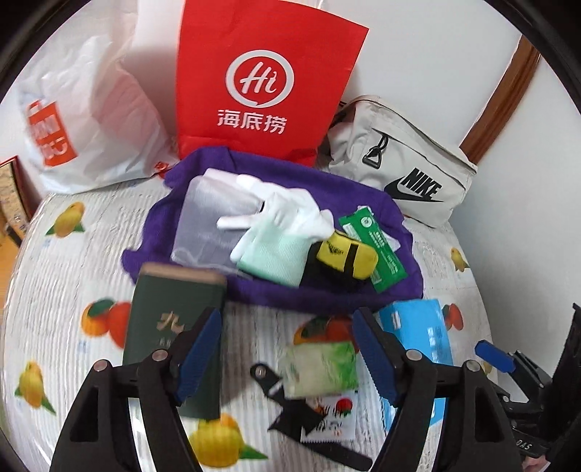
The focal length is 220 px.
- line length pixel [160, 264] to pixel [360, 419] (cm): 26.2
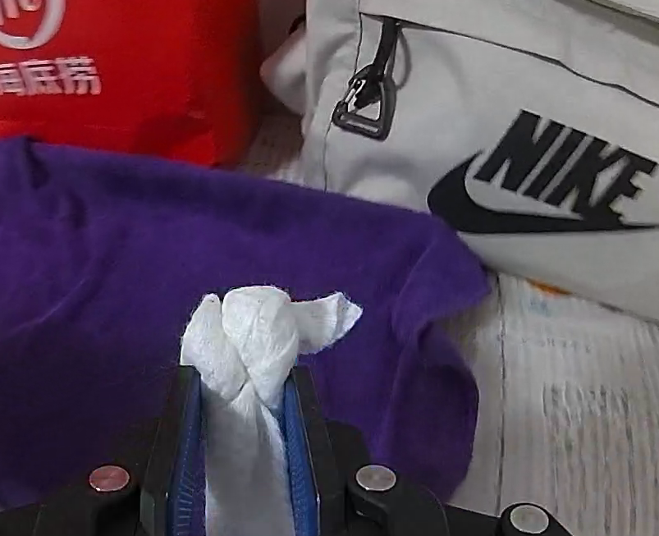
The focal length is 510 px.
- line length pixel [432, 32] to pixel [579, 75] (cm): 7.8
